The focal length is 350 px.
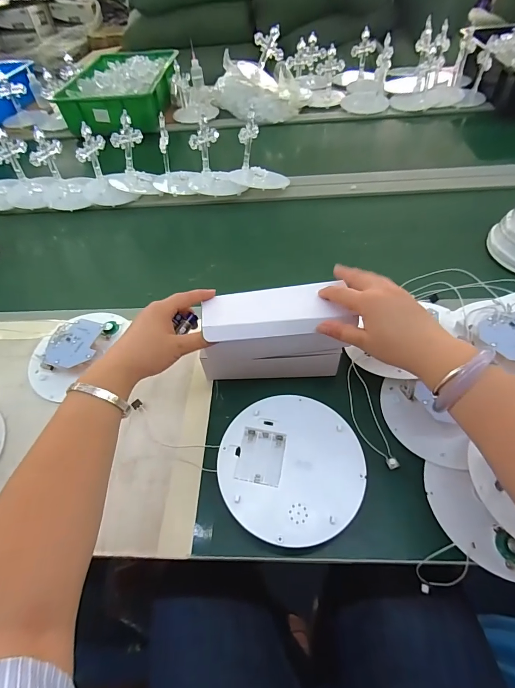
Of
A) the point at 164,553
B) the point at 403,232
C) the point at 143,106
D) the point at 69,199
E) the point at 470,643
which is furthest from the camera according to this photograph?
the point at 143,106

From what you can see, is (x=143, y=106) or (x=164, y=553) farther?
(x=143, y=106)

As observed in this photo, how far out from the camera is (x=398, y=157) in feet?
3.300

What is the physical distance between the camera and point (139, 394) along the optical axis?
1.501ft

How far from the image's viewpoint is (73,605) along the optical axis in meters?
0.246

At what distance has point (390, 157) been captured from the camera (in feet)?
3.326

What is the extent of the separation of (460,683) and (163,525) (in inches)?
14.24

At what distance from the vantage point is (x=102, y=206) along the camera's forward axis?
723 millimetres

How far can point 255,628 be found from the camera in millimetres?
467

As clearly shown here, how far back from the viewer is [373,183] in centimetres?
71.3

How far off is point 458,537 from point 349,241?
555mm

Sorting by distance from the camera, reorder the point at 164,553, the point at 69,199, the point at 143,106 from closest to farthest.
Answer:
the point at 164,553
the point at 69,199
the point at 143,106

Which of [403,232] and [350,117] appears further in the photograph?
[350,117]

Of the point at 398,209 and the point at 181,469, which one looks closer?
the point at 181,469

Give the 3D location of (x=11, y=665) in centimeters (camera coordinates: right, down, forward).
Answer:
(-13.3, 17.4, 18.8)

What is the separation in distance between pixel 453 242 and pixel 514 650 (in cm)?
83.1

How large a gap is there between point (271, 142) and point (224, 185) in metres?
0.448

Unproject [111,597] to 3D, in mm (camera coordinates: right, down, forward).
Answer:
(-259, 450, 619)

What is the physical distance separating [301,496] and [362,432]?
0.367 feet

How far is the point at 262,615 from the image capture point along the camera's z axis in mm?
487

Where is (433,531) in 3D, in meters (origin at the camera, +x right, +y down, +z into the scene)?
(0.174, 0.185, 0.345)

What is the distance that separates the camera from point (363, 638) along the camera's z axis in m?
0.419

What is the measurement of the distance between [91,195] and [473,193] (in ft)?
2.433
